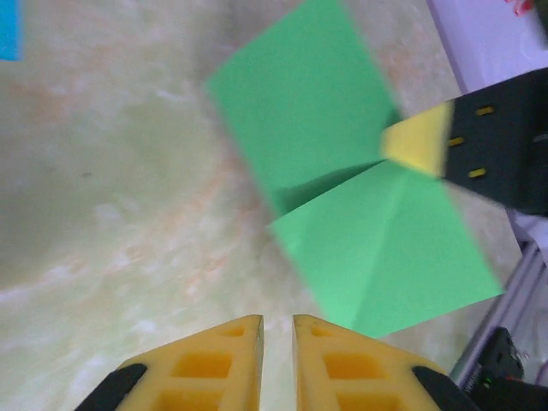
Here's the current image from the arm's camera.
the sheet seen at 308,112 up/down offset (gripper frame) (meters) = up: 0.023
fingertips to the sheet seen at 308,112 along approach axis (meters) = 0.132
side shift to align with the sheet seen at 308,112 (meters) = right: 0.017
